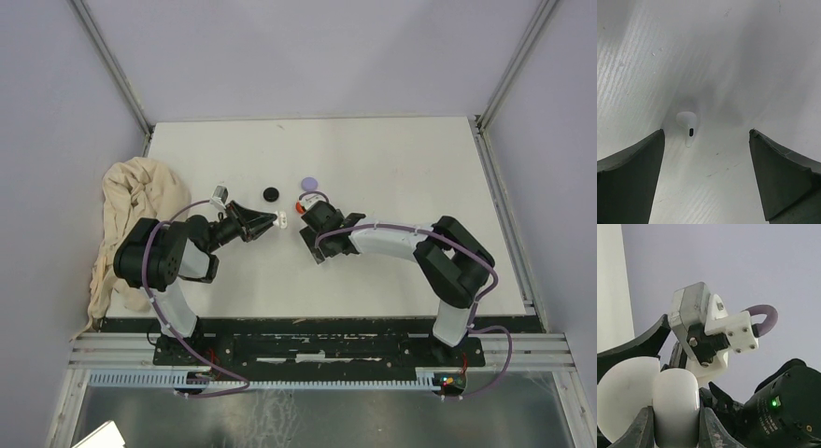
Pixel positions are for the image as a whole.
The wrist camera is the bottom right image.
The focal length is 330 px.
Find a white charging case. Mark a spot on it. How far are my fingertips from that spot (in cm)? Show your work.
Where the fingertips would meet: at (677, 411), depth ≈ 14.9 cm
White charging case: at (675, 399), depth ≈ 13.1 cm
Forward = object depth − fingertip depth = 13.1 − 14.9 = -1.8 cm
Right of the fingertips ≈ 0.0 cm
Down from the fingertips ≈ -0.7 cm
Distance = √(forward² + right² + down²) = √((-1.8)² + 0.0² + (-0.7)²) = 1.9 cm
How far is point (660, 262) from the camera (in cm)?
80.6
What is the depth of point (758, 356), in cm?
85.7
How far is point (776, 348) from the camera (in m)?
0.849
